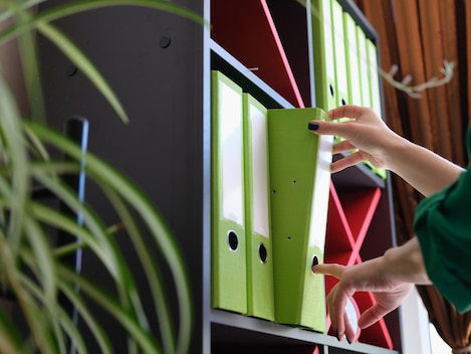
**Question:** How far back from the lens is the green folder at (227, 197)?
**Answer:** 1.48 metres

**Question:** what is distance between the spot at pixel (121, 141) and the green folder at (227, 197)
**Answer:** 0.17 metres

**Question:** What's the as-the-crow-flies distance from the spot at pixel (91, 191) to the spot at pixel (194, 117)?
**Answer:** 0.18 metres

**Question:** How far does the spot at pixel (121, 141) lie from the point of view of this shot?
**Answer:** 1.52 metres

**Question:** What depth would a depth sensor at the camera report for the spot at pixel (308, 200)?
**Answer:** 1.61 metres

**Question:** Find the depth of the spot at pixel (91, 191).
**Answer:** 1.50 metres

